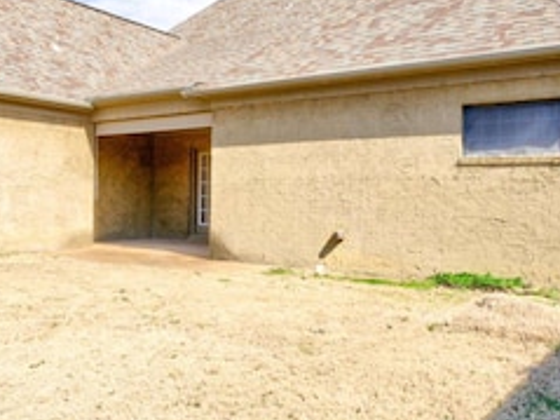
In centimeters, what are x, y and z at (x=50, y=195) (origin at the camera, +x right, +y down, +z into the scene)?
(-520, -32, 1324)

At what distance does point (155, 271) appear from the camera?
10.8m

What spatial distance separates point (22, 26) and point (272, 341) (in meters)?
12.0

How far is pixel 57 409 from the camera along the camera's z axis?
4.26m

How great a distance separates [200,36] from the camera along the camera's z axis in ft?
55.1

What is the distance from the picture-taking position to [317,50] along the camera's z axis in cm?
1177

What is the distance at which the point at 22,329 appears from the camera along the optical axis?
251 inches

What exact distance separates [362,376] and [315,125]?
6.72 metres

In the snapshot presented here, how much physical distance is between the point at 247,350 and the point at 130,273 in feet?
16.7

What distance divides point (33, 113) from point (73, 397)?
32.4ft

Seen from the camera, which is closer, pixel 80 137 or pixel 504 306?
pixel 504 306

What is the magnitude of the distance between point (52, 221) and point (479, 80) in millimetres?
9050

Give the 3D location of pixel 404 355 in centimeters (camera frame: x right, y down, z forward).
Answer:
(108, 133, 591)

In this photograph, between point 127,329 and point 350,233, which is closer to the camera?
point 127,329

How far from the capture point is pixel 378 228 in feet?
35.2

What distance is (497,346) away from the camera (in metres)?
6.39

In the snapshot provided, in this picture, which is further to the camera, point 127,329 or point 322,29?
point 322,29

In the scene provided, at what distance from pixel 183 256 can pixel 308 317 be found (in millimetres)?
5941

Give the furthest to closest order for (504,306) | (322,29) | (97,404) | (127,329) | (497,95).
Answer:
(322,29) > (497,95) > (504,306) > (127,329) > (97,404)

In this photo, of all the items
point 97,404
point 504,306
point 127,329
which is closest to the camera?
point 97,404

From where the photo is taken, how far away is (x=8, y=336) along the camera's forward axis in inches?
239

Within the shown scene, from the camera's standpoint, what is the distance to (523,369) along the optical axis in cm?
566

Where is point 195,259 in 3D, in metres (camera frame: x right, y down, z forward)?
(-1.80, 1.01, 12.56)
